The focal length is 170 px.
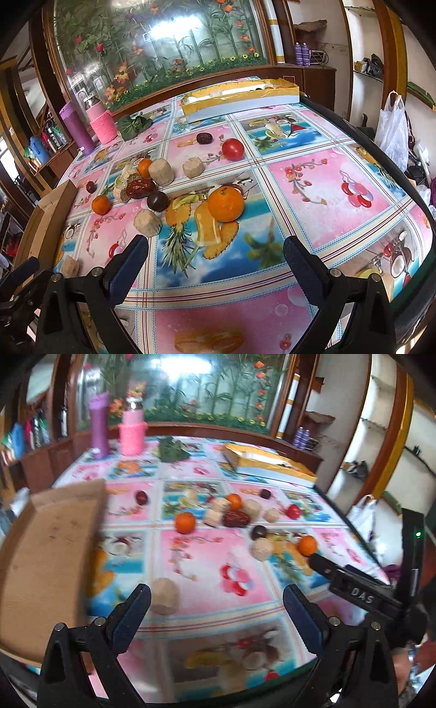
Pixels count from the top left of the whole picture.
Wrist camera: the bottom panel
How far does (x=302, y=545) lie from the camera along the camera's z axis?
24.5 centimetres

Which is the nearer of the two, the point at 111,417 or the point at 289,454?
the point at 111,417

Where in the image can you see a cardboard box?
(52, 550)

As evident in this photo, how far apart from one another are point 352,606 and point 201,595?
0.765 feet

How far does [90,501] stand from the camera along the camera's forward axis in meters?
0.243

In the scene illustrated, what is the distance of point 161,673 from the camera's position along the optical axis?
10.6cm

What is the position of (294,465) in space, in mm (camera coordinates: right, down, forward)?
(304, -283, 566)

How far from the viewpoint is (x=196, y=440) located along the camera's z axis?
1.845ft

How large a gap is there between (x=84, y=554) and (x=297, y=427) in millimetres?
1814

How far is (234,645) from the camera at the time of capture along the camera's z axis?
0.449ft

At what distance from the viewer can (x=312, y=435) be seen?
129.5 centimetres

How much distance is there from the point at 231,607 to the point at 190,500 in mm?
202

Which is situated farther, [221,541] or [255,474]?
[255,474]

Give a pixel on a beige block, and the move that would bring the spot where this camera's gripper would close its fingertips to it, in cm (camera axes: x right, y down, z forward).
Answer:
[164,597], offset (-5.0, 2.2, 1.8)

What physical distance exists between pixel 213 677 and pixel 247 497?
12.50 inches

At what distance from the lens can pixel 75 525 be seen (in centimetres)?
19.7

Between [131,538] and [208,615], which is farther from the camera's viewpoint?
[131,538]

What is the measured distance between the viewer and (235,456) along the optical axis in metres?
0.414

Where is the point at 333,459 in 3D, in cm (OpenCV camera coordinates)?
(117.1, -79.7, 126.0)
